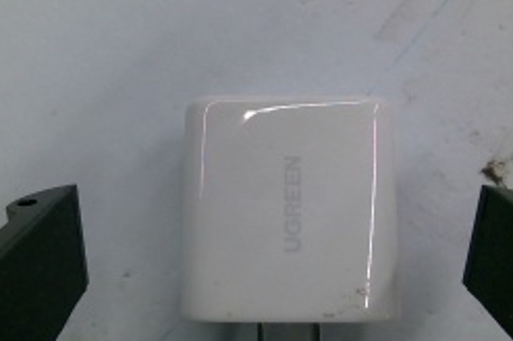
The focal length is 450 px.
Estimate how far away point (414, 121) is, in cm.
12.6
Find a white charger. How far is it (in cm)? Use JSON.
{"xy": [289, 206], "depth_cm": 9.5}
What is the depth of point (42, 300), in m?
0.081
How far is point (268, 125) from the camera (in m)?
0.098
